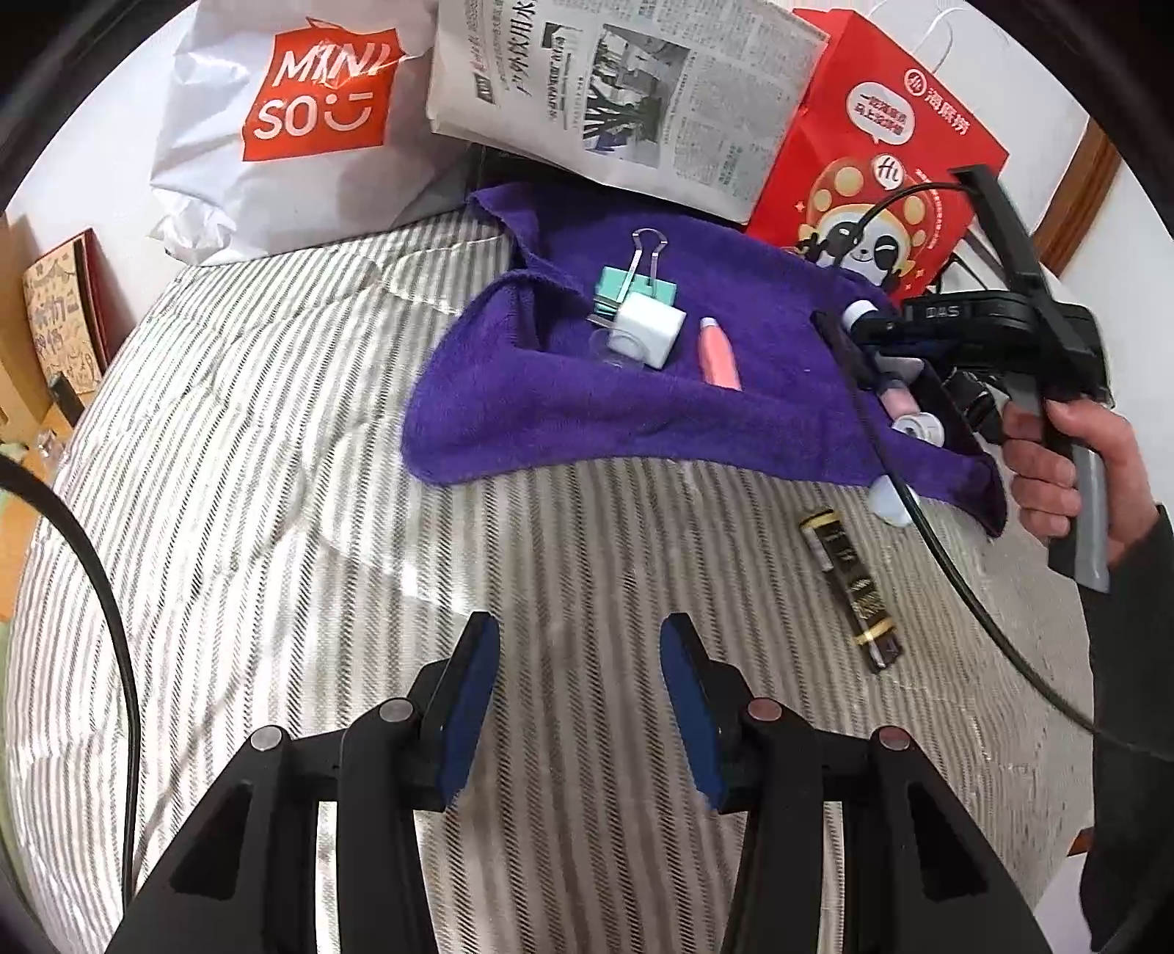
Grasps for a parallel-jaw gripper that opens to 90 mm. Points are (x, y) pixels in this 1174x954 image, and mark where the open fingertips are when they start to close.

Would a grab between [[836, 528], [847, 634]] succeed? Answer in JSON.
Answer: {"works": false, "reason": "slips"}

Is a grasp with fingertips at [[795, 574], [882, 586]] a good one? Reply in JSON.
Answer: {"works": true}

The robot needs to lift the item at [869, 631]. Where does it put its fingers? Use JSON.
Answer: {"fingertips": [[814, 506], [883, 683]]}

